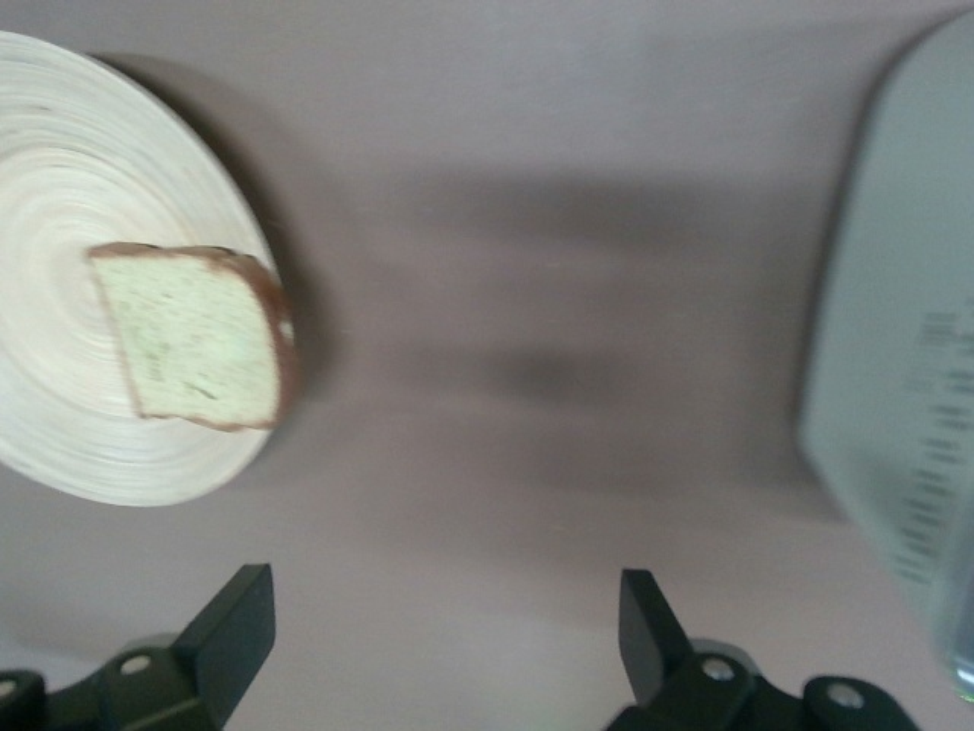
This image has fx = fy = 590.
- the toaster seen at (906,411) or the bread seen at (190,337) nearest fingertips: toaster
- fingertips to the plate seen at (76,154) (centimeters; count right and up and forward as positive): (-23.6, +16.5, +20.9)
